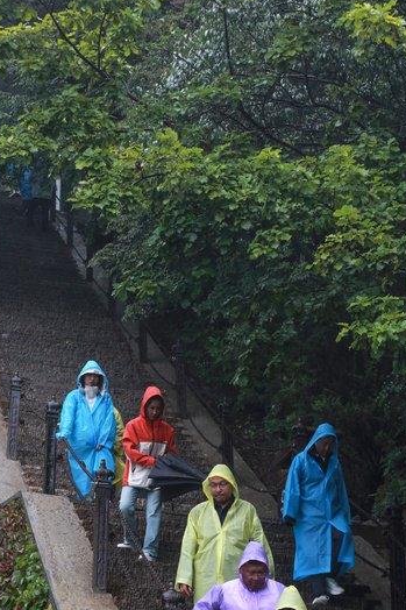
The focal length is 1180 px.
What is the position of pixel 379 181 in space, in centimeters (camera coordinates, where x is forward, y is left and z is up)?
(1043, -155, 108)

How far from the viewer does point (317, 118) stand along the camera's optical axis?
13.6 meters

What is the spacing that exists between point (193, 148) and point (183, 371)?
513cm

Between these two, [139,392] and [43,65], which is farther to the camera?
[139,392]

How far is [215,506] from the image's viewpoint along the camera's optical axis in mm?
8186

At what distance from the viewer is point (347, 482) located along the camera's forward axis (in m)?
14.1

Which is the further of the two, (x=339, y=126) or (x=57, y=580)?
(x=339, y=126)

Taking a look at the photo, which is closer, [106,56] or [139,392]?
[106,56]

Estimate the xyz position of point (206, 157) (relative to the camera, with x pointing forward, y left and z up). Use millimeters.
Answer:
(11119, -32, 1378)

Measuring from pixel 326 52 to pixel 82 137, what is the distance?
9.18 ft

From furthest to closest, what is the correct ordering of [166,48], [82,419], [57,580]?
[166,48] > [82,419] > [57,580]

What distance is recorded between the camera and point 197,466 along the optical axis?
1382cm

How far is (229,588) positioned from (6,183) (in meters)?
12.7

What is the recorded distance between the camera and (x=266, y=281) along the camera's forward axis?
38.3 feet

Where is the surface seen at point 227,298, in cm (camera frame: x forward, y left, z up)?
(1236, -26, 7)

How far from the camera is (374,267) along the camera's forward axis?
971 centimetres

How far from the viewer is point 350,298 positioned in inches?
387

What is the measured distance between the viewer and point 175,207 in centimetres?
1170

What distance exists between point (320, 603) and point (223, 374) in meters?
6.29

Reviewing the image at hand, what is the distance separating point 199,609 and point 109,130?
703 cm

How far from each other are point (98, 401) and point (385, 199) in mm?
3167

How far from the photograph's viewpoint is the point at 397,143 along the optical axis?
1128cm

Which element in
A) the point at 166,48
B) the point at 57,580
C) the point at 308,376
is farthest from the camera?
the point at 166,48
